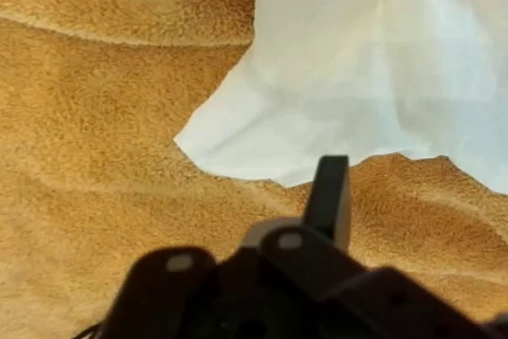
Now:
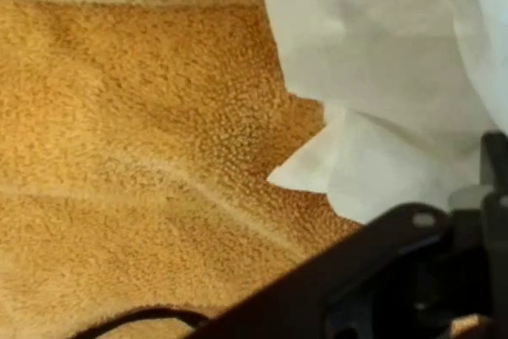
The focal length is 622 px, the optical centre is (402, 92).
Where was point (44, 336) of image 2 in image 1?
[94, 312]
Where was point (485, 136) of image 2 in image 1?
moved
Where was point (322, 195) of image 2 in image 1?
hidden
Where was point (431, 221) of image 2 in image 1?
on the gripper
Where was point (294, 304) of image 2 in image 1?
on the gripper
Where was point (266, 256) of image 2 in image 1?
hidden
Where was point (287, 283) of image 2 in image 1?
on the gripper
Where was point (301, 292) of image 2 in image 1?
on the gripper
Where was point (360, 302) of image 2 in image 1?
on the gripper
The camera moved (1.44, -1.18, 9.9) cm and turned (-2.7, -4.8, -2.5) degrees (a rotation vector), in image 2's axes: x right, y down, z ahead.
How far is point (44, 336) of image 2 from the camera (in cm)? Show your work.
Same point in image 1: (94, 312)
Lens distortion: small
With the camera's turn undone = (94, 312) rotated by (2.7, 4.8, 2.5) degrees = (152, 260)
Disparity in x = 152 − 44 = 108 px
Pixels from centre = 152 − 402 = -250 px
Depth = (focal length × move right − pixels from centre × move ahead) / disparity = (622 × 1.44 − (-250) × 9.9) / 108 = (895.68 − (-2475)) / 108 = 3370.68 / 108 = 31.2 cm
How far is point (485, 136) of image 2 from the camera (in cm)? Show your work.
Same point in image 1: it moved, so can't triangulate
Depth ≈ 16.5 cm
